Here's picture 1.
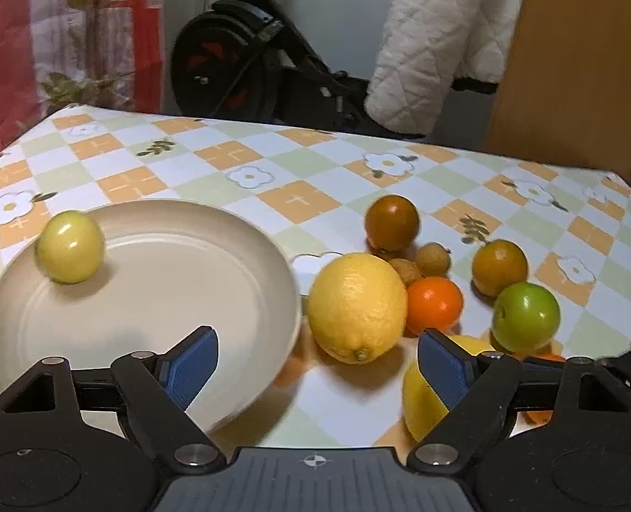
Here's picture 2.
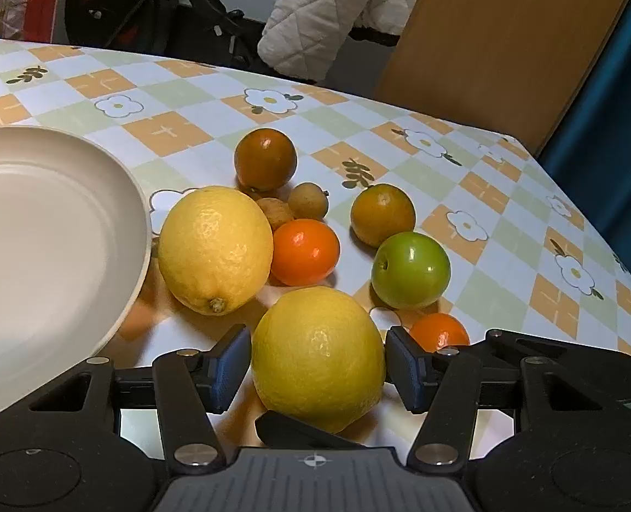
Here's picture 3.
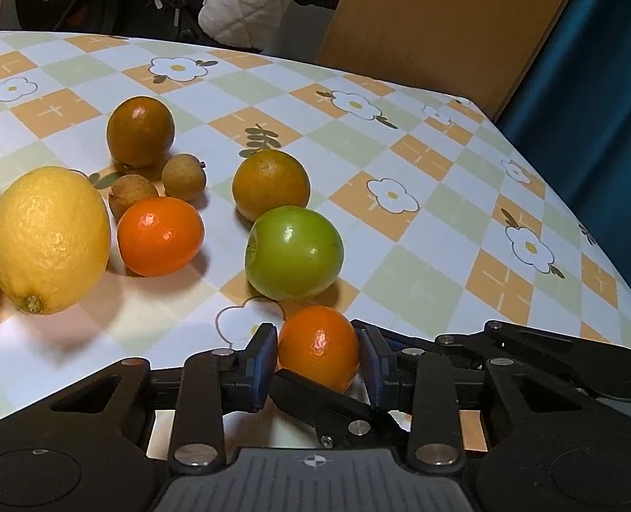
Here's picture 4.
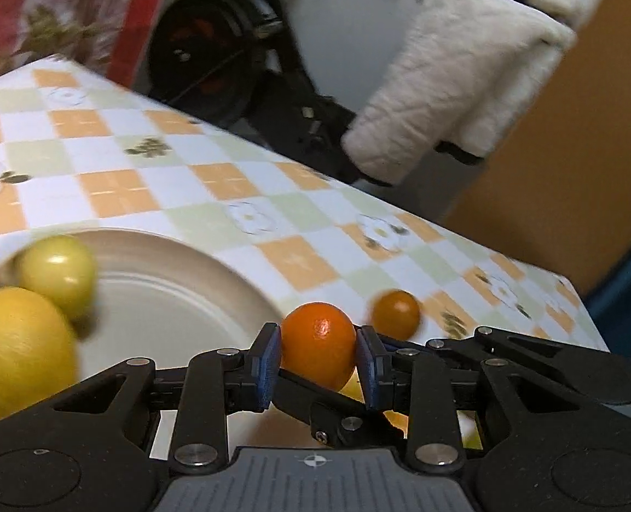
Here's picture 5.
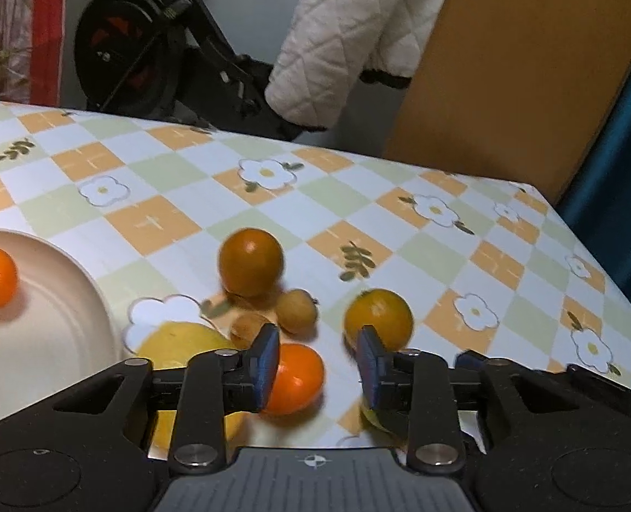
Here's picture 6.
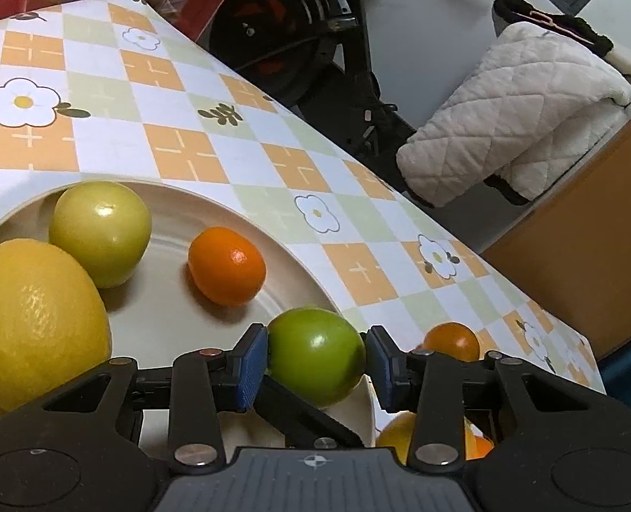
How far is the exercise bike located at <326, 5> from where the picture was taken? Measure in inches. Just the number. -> 38.3
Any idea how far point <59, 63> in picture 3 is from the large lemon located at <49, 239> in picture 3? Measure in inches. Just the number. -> 10.4
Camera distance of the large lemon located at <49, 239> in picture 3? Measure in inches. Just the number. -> 5.1
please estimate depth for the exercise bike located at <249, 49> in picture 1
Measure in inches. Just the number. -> 42.8
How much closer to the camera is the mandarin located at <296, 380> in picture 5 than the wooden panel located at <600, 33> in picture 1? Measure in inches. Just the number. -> 10.2
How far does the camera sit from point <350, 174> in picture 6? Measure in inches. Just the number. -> 16.3
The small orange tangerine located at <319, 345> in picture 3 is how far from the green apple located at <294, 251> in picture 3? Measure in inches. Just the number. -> 1.9
